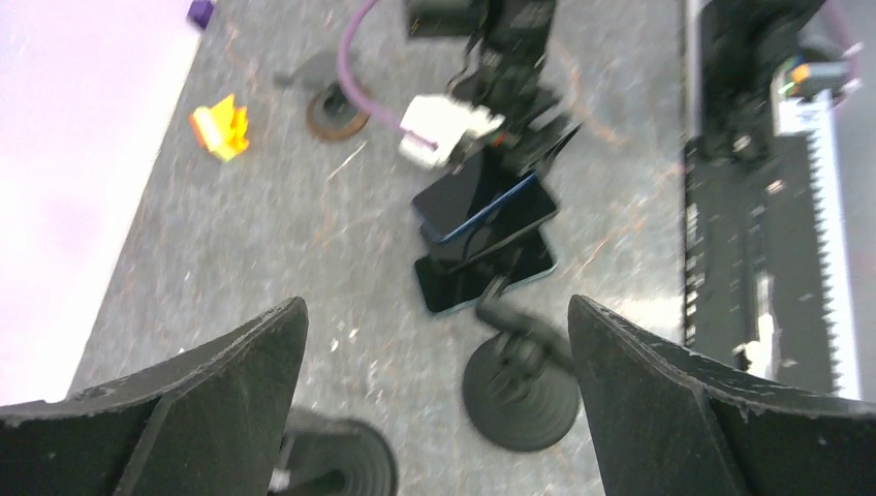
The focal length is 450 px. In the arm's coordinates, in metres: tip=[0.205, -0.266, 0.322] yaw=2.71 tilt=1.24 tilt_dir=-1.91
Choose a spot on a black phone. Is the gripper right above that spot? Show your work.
Black phone: at (530, 209)
Spot straight below the gripper: (497, 349)
Gap right in the image ≈ 0.015 m
Gap up in the image ≈ 0.169 m
Image right, in the arm's axes = (cos(yaw), sin(yaw)) = (cos(2.71), sin(2.71)) = (-0.908, 0.418)
Image up, in the arm's axes = (-sin(yaw), cos(yaw)) = (-0.418, -0.908)
Move = gap right · image right + gap up · image up = 0.015 · (-0.908, 0.418) + 0.169 · (-0.418, -0.908) = (-0.084, -0.147) m
New position = tip + move = (0.205, -0.266) + (-0.084, -0.147) = (0.121, -0.413) m
Distance to move = √((-0.084)² + (-0.147)²) = 0.169 m
Lined up (within 0.02 m)? 0.169 ≥ 0.02, so no
